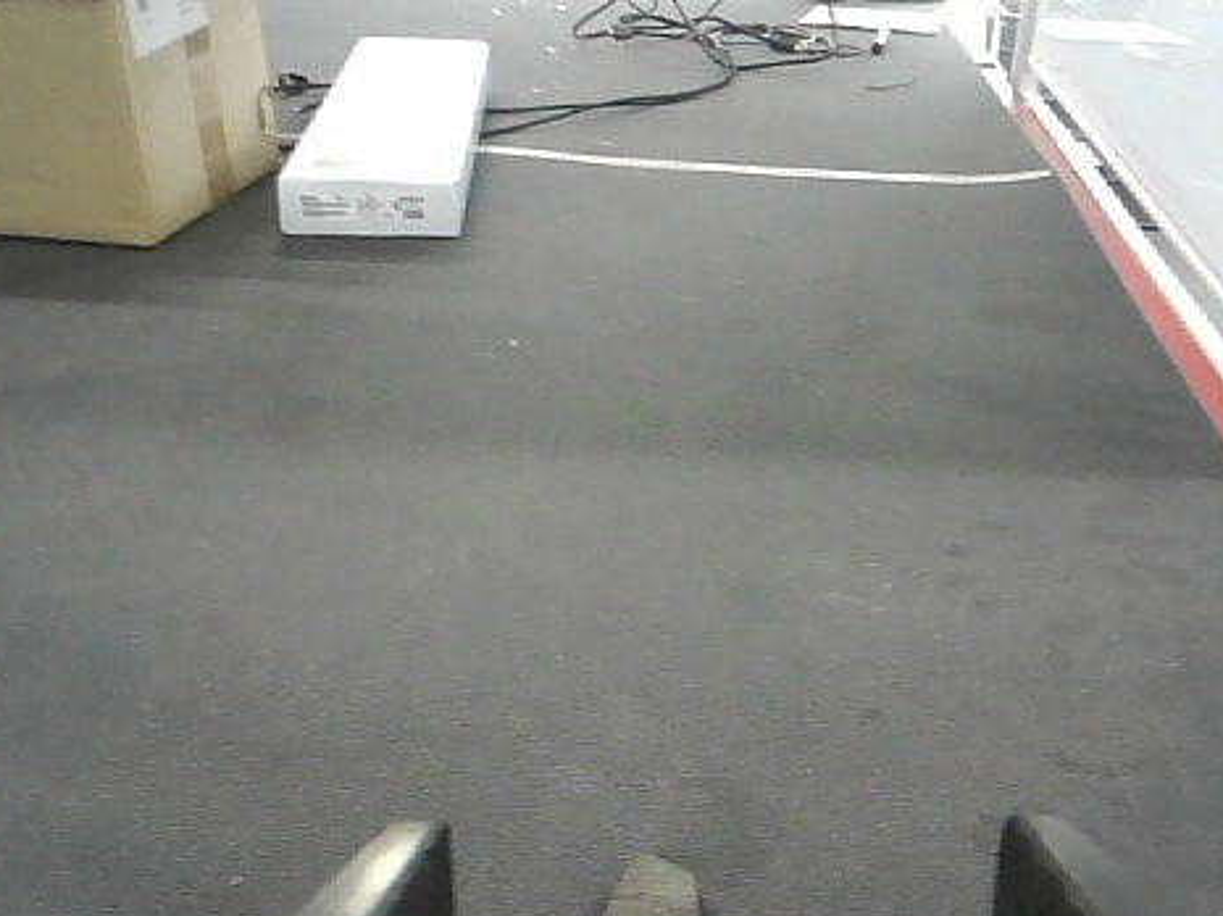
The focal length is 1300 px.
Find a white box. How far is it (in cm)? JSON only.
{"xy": [382, 164], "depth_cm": 104.8}
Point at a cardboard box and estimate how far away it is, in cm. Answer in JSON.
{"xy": [82, 119], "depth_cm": 94.5}
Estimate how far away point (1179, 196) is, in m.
1.09
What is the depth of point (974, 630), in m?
0.60
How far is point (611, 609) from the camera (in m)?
0.61
